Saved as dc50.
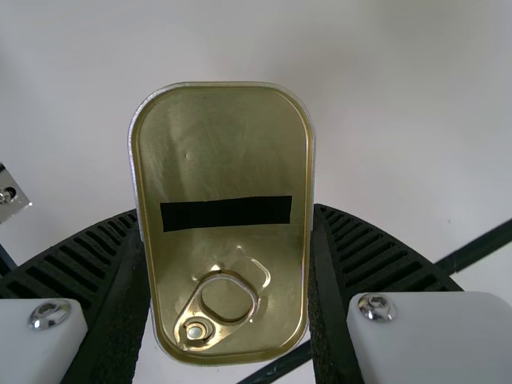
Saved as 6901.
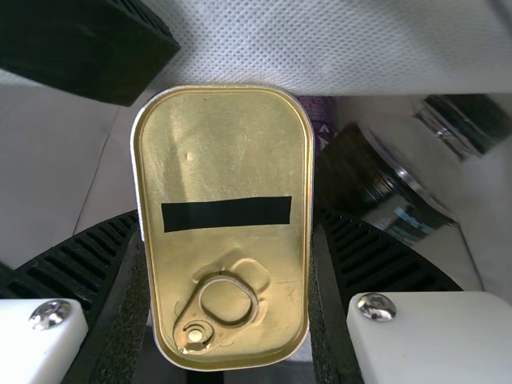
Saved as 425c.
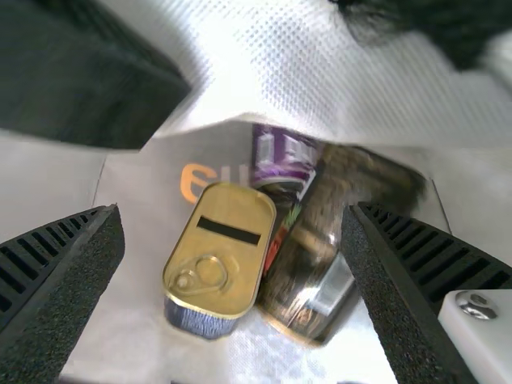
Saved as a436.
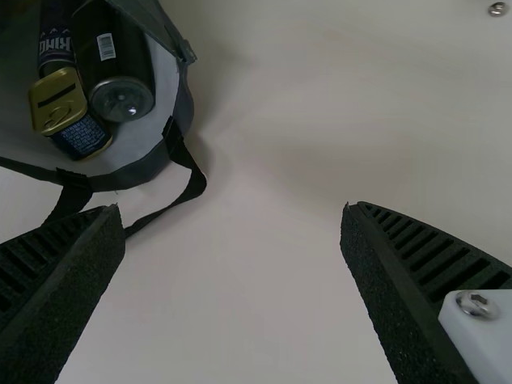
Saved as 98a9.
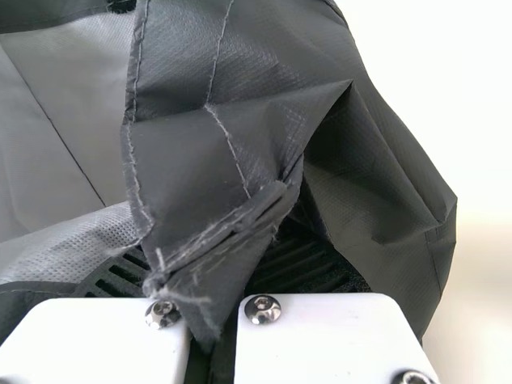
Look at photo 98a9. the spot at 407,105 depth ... 14.4 inches
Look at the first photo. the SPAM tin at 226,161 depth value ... 3.9 inches
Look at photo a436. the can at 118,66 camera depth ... 11.8 inches
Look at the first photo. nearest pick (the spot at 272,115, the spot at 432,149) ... the spot at 272,115
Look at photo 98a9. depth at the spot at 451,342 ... 11.9 inches
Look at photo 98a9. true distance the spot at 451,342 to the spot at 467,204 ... 6.4 inches
